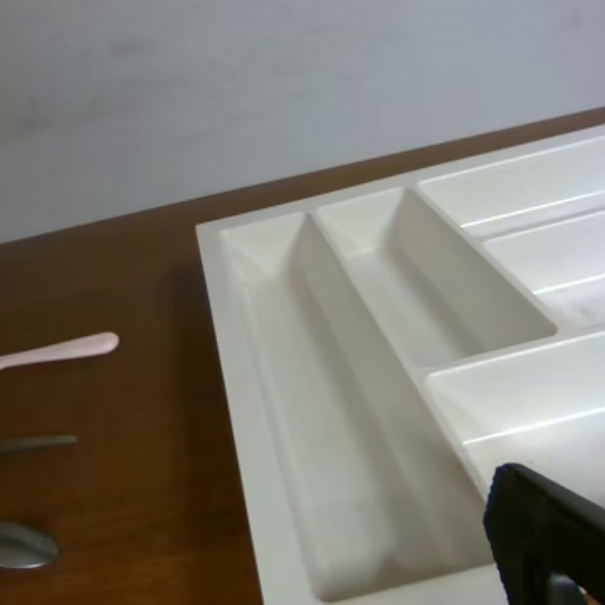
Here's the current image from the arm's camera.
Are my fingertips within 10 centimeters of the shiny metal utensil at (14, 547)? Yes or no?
No
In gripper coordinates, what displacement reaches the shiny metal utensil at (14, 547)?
11.3 centimeters to the left / 16.5 centimeters down / 12.6 centimeters forward
